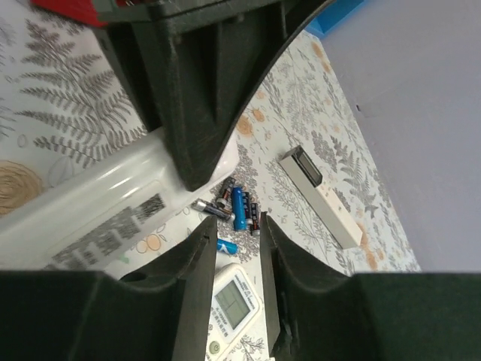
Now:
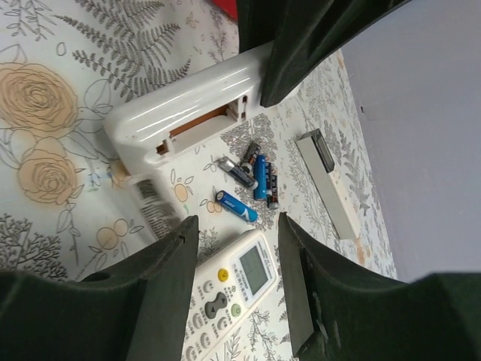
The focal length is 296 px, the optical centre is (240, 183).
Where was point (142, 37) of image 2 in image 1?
[100, 107]
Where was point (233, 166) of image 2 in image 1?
[205, 205]
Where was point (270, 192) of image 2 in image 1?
[250, 221]
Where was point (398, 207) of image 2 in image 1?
[412, 201]
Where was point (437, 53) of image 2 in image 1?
[423, 38]
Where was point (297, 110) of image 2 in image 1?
[278, 130]
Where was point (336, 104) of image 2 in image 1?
[325, 111]
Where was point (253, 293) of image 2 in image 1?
[234, 327]
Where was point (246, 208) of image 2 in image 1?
[224, 243]
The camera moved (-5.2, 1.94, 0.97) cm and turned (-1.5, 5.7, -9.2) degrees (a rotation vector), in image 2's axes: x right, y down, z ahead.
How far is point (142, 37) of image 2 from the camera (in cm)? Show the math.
In image 1: (100, 107)
Lens distortion: small
With the camera's turn undone = (100, 107) rotated by (1.5, -5.7, 9.2) degrees = (77, 69)
Disparity in x = 77 - 142 = -65 px
Pixels from centre = 77 - 240 = -163 px
Depth = (focal length * move right - pixels from centre * move ahead) / disparity = (296 * (-5.2) - (-163) * 0.97) / (-65) = (-1539.2 - (-158.11)) / (-65) = -1381.09 / (-65) = 21.2 cm
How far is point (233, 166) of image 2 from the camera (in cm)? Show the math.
In image 1: (205, 205)
Lens distortion: small
With the camera's turn undone = (205, 205) rotated by (1.5, -5.7, 9.2) degrees = (172, 189)
Disparity in x = 172 - 233 = -61 px
Pixels from centre = 172 - 240 = -68 px
Depth = (focal length * move right - pixels from centre * move ahead) / disparity = (296 * (-5.2) - (-68) * 0.97) / (-61) = (-1539.2 - (-65.96)) / (-61) = -1473.24 / (-61) = 24.2 cm
